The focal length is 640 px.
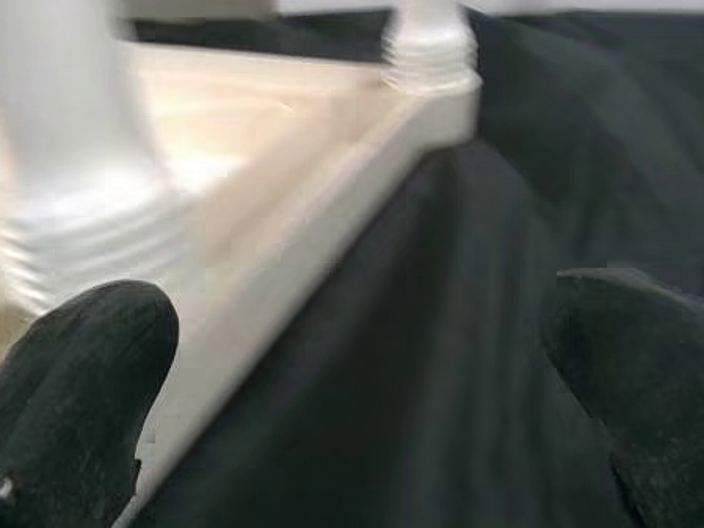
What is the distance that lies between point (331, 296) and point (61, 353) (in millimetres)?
196

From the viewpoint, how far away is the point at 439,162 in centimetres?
37.0

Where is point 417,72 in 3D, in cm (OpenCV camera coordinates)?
(3.6, -10.5, 34.5)

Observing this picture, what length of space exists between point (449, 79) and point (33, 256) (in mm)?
250

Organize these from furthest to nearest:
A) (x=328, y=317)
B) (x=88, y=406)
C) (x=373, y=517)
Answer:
(x=328, y=317) → (x=373, y=517) → (x=88, y=406)

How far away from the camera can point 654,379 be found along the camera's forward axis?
7.8 centimetres

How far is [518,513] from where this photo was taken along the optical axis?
181mm

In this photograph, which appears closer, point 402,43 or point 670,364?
point 670,364

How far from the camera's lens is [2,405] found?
6.3 centimetres

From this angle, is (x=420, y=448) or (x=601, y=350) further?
(x=420, y=448)

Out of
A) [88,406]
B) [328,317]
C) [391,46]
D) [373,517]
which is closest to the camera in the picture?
[88,406]

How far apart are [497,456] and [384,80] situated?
0.744ft

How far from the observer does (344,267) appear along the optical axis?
0.281 metres

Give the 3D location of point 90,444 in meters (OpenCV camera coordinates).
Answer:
(-0.029, 0.020, 0.068)

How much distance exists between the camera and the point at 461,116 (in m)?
0.361

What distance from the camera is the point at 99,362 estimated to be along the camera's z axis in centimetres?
7.3

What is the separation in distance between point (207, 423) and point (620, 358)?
0.491 ft

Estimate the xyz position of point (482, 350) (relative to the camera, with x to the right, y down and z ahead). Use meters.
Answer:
(0.047, 0.032, 0.239)

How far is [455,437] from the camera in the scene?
0.666 feet

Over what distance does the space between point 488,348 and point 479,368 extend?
13 mm

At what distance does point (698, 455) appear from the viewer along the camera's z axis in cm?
7.0

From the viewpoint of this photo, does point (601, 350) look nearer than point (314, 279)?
Yes
